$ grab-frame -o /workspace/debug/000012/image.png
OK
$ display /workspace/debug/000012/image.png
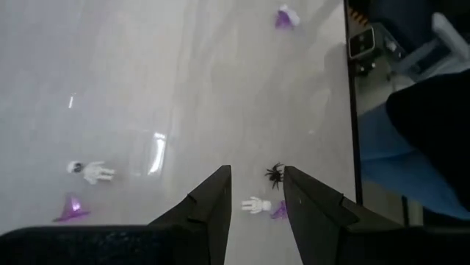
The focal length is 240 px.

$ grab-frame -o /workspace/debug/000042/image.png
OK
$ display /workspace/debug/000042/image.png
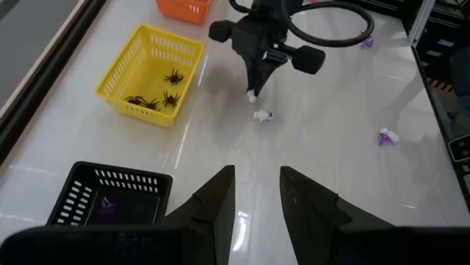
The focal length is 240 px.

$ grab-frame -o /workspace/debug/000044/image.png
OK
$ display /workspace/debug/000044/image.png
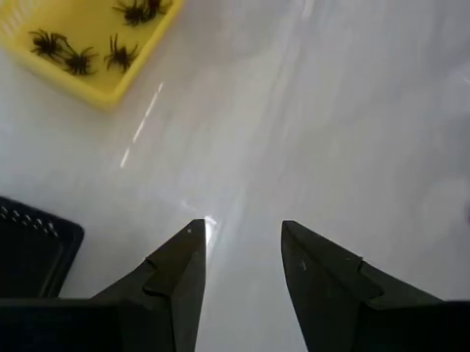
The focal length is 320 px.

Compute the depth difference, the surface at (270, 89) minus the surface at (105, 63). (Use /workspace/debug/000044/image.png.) Roughly 5.2cm.
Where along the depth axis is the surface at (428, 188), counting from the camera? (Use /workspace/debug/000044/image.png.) 34.0cm or so.
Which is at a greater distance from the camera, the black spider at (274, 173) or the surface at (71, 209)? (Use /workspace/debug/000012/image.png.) That would be the black spider at (274, 173).
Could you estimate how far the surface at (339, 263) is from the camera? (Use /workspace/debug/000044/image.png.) The camera is 7.5cm from the surface at (339, 263).
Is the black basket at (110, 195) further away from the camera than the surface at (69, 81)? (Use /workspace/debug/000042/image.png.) nope
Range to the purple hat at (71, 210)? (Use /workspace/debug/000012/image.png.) Roughly 19.5cm.
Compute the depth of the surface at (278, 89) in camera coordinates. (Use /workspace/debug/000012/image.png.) 32.5cm from the camera.
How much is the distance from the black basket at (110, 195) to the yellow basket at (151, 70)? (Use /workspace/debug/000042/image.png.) approx 21.4cm
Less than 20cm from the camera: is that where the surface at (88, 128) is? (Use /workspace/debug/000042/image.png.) nope
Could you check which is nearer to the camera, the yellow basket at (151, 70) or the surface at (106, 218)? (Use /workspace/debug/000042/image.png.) The surface at (106, 218), it seems.
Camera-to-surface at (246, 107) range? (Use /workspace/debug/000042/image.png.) Close to 41.6cm.
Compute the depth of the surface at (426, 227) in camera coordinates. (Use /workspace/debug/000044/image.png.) Approximately 32.8cm.
